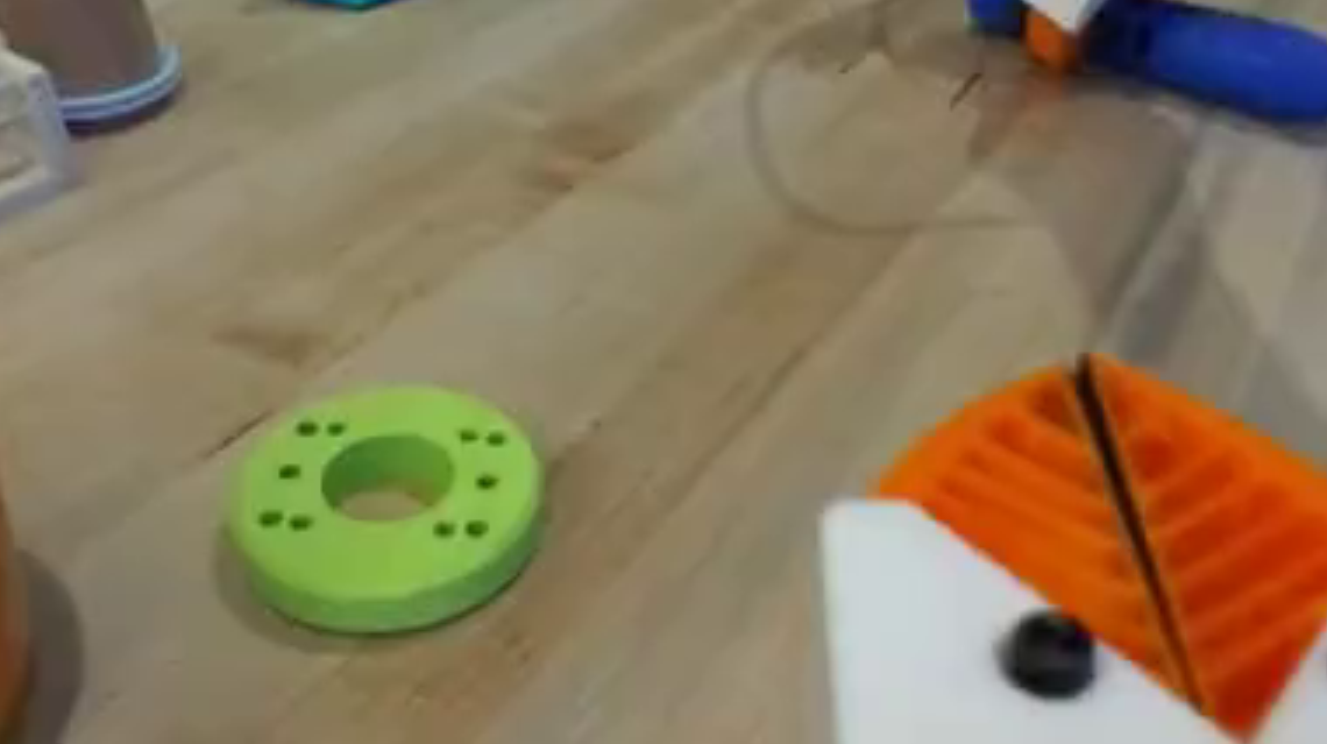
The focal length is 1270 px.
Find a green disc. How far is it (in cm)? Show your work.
Pixel: (354, 567)
Endpoints: (232, 509), (539, 509)
Apparent size = 539 − 232 = 307 px
True size ≈ 8.5 cm
Depth = focal length × true size / apparent size = 1270 × 8.5 / 307 = 35.2 cm
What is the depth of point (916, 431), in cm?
44.1
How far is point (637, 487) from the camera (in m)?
0.405
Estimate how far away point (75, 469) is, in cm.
39.1
